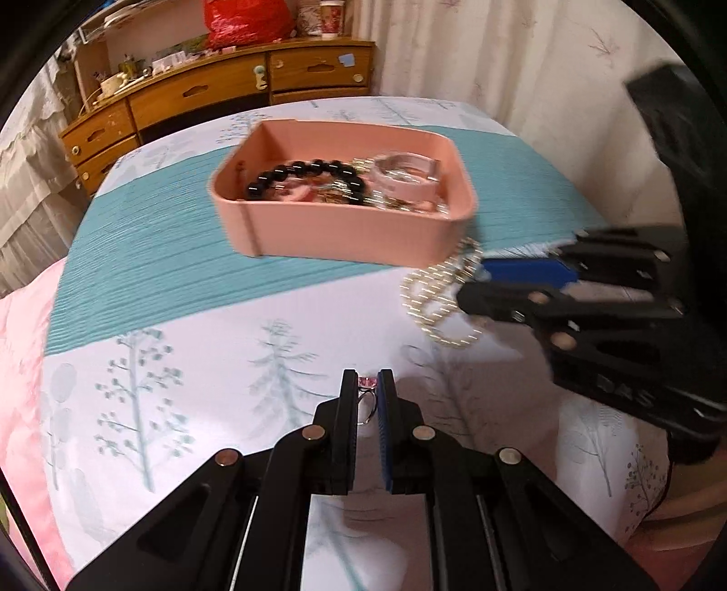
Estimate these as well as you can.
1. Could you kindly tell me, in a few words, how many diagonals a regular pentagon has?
Five diagonals
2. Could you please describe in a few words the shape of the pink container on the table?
Rectangular with rounded corners
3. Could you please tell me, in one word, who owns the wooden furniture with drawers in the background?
Unknown
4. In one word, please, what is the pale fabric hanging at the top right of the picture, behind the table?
Curtain
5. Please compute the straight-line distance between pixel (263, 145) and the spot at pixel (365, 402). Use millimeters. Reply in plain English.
Close to 237 mm.
